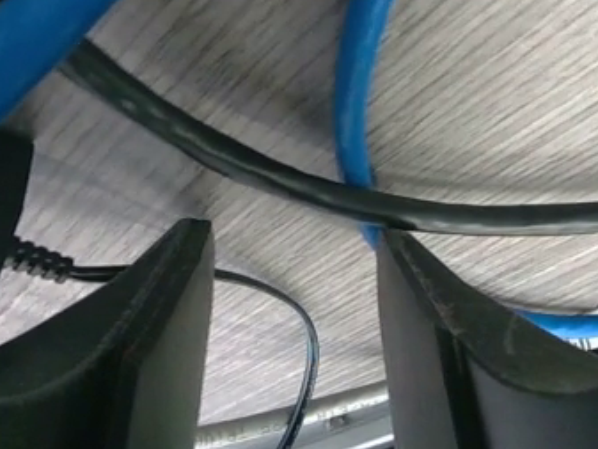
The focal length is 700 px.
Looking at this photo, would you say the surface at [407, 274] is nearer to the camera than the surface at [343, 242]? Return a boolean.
True
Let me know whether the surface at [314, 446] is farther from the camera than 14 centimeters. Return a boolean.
True
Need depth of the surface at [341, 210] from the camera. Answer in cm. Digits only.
13.5
